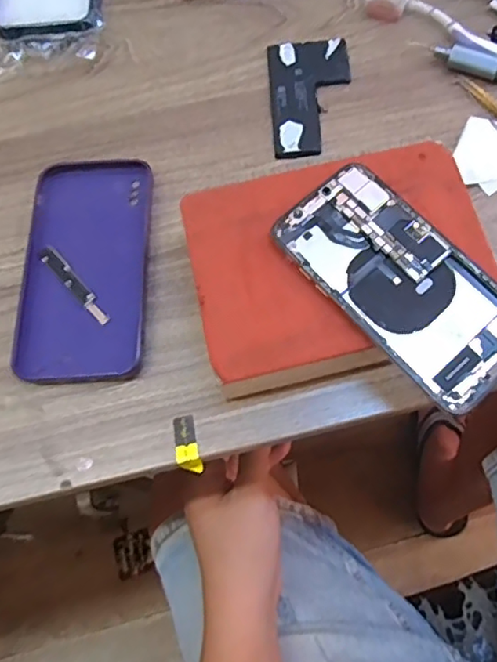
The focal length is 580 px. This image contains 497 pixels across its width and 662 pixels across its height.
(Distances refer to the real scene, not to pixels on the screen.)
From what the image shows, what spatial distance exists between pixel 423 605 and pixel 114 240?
0.44 metres

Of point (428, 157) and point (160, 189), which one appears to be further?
point (160, 189)

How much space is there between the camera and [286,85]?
1.296 ft

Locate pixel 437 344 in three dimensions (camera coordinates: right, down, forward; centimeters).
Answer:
(9.7, 0.7, 29.1)

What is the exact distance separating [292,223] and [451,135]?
0.15m

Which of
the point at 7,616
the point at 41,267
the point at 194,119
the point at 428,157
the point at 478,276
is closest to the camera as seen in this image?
the point at 478,276

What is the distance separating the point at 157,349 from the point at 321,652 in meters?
0.26

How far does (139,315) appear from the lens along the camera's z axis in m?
0.36

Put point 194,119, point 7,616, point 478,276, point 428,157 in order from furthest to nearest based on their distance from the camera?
point 7,616 → point 194,119 → point 428,157 → point 478,276

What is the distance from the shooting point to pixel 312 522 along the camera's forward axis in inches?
20.62

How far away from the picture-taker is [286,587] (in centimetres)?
46.2

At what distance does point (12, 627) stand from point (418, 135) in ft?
3.27

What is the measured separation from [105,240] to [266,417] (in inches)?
5.89

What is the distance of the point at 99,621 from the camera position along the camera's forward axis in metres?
0.98

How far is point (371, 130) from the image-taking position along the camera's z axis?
1.249 ft

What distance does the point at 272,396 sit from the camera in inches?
13.15

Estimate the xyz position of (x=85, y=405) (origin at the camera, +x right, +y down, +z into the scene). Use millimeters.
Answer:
(-91, 41, 346)

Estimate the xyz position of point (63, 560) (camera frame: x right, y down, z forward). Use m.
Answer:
(-0.303, 0.380, 1.042)

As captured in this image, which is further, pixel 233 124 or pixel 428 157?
pixel 233 124

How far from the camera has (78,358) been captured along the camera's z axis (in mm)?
348

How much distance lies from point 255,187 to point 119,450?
164mm

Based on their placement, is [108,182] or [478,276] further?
[108,182]

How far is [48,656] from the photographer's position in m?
0.98
